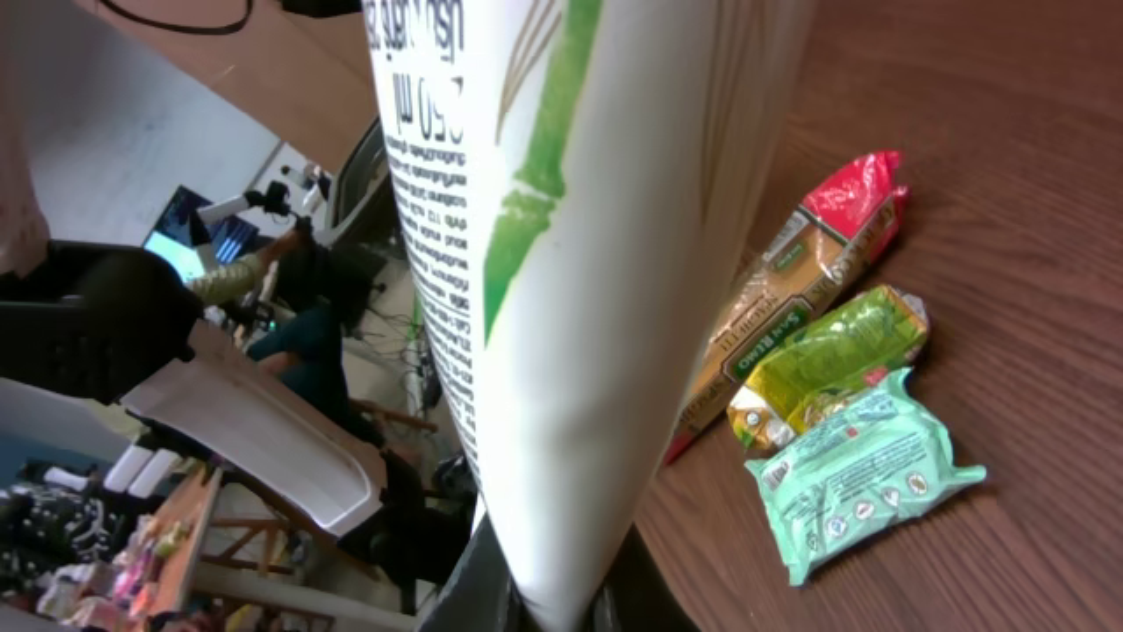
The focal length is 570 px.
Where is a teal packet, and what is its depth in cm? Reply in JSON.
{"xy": [860, 476], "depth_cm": 33.9}
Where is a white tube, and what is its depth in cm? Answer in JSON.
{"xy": [564, 287], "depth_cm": 5.5}
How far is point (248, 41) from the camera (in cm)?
78.0
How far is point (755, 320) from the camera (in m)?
0.42
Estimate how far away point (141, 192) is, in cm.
370.0
